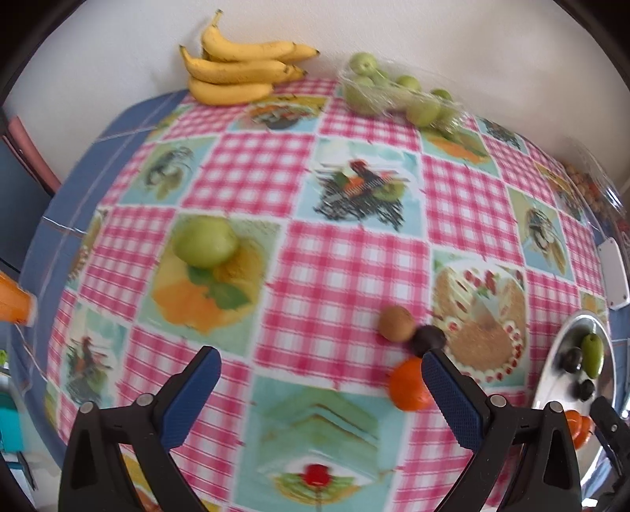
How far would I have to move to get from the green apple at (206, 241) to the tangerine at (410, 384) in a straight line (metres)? about 0.167 m
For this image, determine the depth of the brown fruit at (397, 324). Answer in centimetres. about 15.0 cm
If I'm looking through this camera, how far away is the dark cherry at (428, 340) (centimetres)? about 14.7 cm
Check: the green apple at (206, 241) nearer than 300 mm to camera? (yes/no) yes
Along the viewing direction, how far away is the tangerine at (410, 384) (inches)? about 5.0 in
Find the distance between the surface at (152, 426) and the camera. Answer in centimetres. about 5.0 cm
